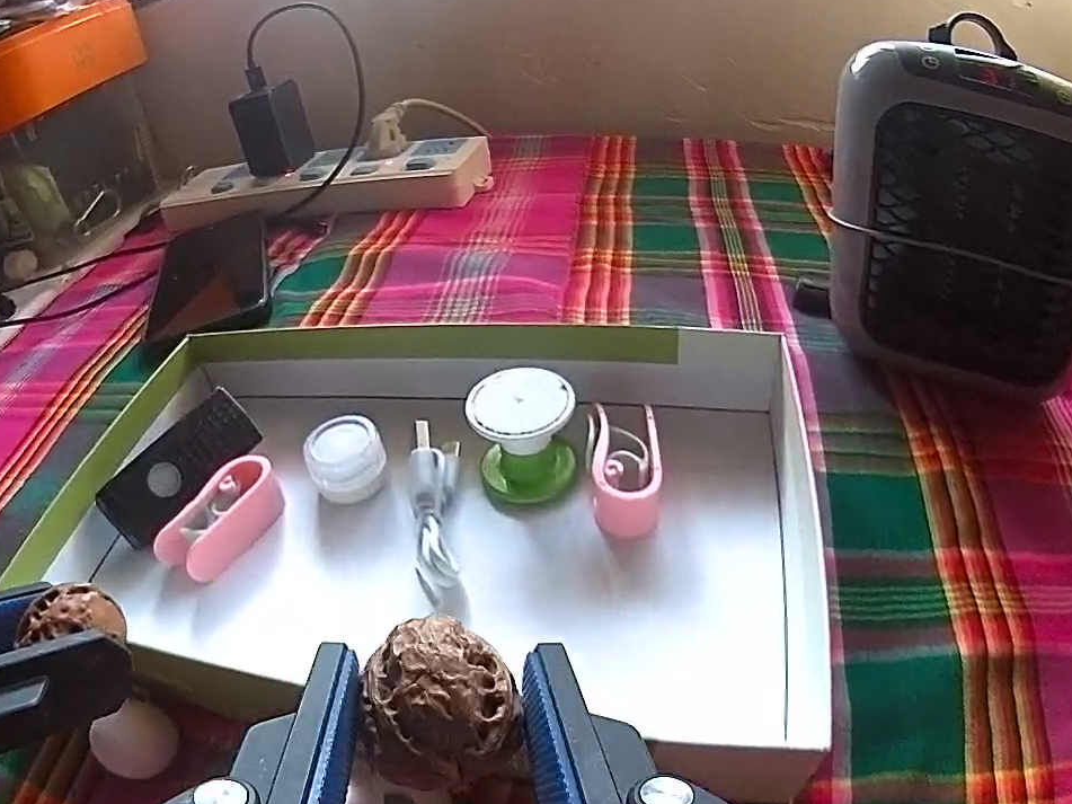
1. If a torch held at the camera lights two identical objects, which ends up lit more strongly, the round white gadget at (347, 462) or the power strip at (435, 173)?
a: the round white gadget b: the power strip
a
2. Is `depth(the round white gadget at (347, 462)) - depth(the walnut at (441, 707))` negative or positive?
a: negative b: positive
b
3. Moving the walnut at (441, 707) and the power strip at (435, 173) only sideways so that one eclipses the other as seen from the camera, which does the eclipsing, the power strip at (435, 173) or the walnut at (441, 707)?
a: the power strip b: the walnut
b
